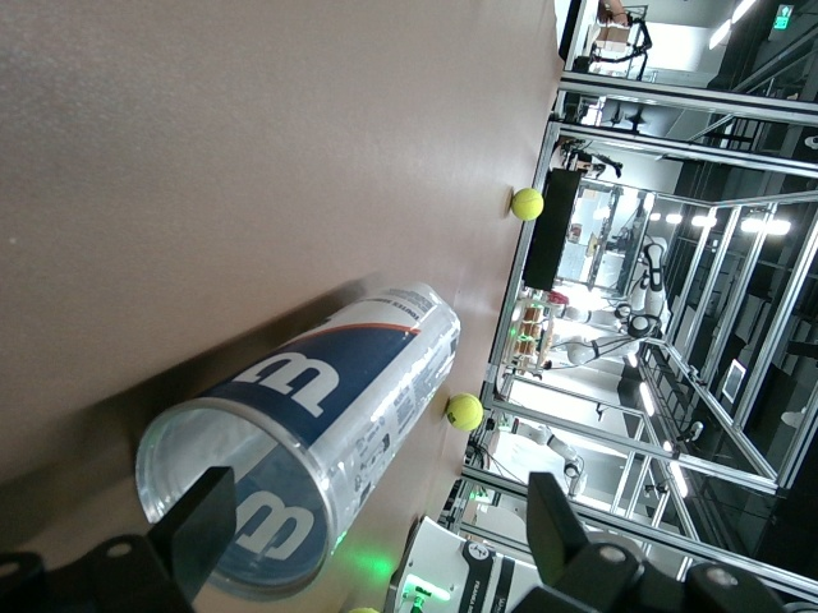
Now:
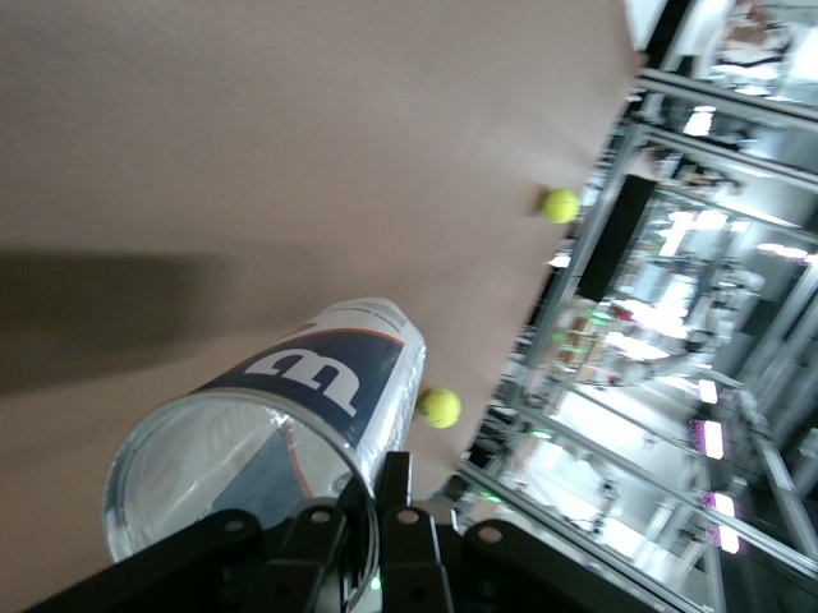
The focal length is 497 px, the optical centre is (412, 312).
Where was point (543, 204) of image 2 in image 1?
[512, 205]
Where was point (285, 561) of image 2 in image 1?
on the gripper
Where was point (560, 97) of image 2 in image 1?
[524, 105]
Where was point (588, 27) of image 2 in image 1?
[539, 40]
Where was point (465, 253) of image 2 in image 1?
[475, 259]
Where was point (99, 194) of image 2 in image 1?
[312, 242]
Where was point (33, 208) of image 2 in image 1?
[281, 262]
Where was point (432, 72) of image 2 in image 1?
[470, 95]
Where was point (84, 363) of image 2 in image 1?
hidden
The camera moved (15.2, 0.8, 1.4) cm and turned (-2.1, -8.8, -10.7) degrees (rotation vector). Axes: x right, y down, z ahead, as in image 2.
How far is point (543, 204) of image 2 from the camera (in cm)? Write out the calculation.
In image 1: (512, 205)
Lens distortion: small
Without the rotation = (512, 205) rotated by (2.1, 8.8, 10.7) degrees = (617, 209)
Disparity in x = 617 - 543 = 74 px
Pixels from centre = 617 - 412 = 205 px
Depth = (focal length * move right - pixels from centre * move ahead) / disparity = (497 * 15.2 - 205 * 1.4) / 74 = (7554.4 - 287) / 74 = 7267.4 / 74 = 98.2 cm
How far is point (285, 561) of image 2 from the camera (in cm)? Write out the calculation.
In image 1: it moves with the camera, so can't triangulate
Depth by eye ≈ 9.4 cm
